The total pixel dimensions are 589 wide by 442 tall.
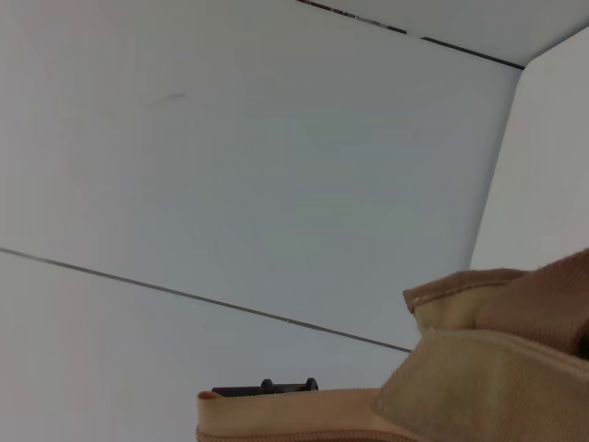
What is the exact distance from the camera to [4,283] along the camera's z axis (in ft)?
2.173

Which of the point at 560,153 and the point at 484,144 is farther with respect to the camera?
the point at 484,144

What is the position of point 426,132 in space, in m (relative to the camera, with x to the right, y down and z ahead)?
(0.161, -0.115, 0.714)

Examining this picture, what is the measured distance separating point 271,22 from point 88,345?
0.453 meters

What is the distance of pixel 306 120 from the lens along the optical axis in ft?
2.300

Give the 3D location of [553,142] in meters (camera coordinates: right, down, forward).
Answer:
(0.265, -0.084, 0.589)

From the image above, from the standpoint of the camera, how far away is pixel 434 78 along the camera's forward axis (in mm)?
715

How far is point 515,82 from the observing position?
72.0 cm

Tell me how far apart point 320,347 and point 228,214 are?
0.670ft

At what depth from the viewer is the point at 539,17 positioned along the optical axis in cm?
60.1

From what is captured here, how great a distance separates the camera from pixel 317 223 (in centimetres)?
70.2

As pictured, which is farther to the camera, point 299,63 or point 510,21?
point 299,63

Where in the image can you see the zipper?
(305,435)

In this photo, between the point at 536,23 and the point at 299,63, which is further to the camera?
the point at 299,63

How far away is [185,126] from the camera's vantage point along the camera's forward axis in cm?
68.6

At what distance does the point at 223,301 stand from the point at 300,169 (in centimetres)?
19.0

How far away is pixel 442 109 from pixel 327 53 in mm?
163

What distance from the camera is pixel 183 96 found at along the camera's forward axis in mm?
687
